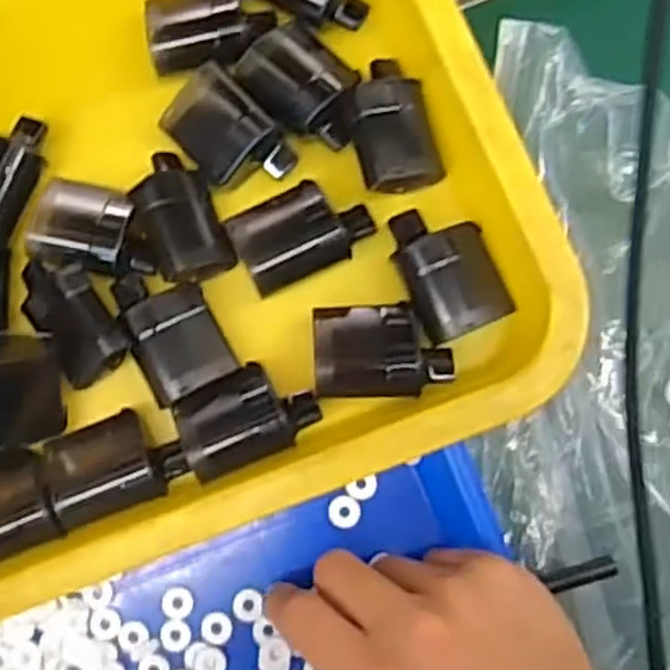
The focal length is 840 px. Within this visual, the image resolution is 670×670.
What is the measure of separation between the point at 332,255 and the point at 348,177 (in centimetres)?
3.7

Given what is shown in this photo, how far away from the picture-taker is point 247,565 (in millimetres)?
365

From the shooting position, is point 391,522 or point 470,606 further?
point 391,522

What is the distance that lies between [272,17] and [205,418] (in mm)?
174

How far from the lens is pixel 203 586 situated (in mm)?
363

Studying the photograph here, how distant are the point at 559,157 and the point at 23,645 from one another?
1.011 feet

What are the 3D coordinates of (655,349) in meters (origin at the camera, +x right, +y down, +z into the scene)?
(0.136, 0.007, 0.376)

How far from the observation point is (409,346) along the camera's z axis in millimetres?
331

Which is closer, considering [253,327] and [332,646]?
[332,646]

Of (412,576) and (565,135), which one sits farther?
(565,135)

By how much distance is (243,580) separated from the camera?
0.363 m

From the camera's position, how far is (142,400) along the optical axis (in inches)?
13.25

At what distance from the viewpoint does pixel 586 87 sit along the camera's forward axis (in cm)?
36.2

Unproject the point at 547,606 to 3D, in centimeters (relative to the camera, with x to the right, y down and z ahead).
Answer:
(7.8, 10.2, 32.4)

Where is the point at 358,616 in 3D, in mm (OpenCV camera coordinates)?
(7, 104, 309)

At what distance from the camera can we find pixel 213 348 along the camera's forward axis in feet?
1.093

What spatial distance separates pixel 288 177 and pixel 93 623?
0.695 feet

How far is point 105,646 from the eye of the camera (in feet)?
1.165

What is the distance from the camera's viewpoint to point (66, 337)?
329 mm

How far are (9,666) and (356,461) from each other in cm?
17.8

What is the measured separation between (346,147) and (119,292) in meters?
0.112
